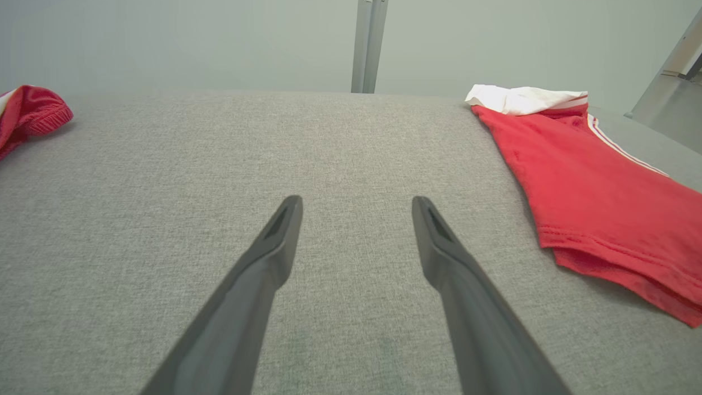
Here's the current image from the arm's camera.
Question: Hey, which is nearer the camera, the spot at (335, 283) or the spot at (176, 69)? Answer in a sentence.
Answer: The spot at (335, 283) is closest.

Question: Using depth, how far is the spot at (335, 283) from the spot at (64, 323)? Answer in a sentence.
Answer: That's roughly 143 millimetres.

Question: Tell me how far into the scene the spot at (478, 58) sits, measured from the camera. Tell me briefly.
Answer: Looks like 704 millimetres.

